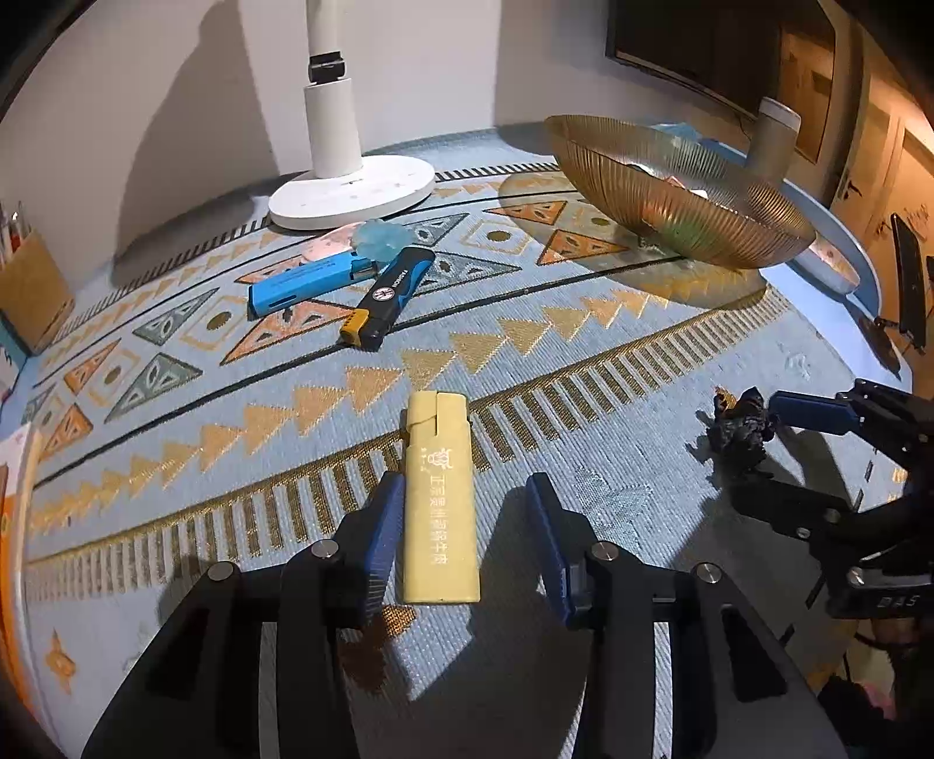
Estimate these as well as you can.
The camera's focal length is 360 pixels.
the pale yellow lighter width (real) (millimeters) = 22
the pale yellow lighter camera range (millimeters) = 103
